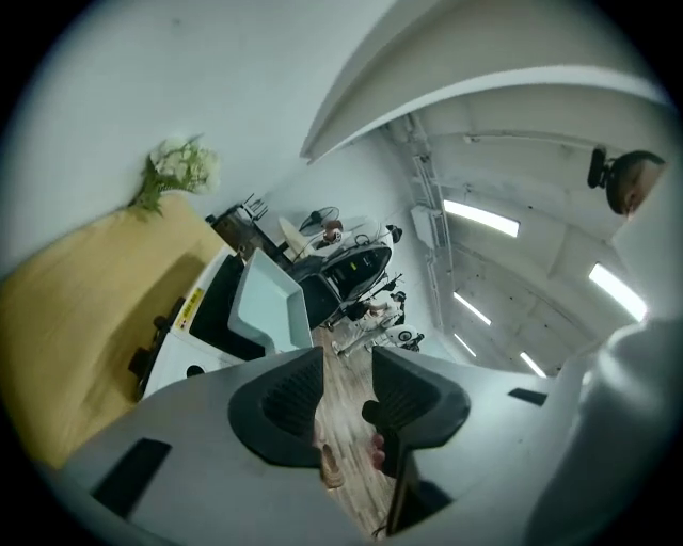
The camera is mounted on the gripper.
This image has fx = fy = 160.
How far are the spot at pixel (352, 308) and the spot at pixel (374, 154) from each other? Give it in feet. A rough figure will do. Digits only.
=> 9
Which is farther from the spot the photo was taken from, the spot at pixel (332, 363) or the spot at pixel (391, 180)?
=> spot at pixel (391, 180)
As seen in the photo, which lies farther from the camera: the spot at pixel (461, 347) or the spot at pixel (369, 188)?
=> spot at pixel (461, 347)
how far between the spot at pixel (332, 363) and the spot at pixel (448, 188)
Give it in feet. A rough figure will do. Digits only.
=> 12
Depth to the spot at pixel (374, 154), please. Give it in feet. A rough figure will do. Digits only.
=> 9
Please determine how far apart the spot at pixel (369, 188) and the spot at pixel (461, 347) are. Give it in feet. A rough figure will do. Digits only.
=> 21
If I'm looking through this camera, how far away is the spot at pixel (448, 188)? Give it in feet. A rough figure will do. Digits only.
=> 8
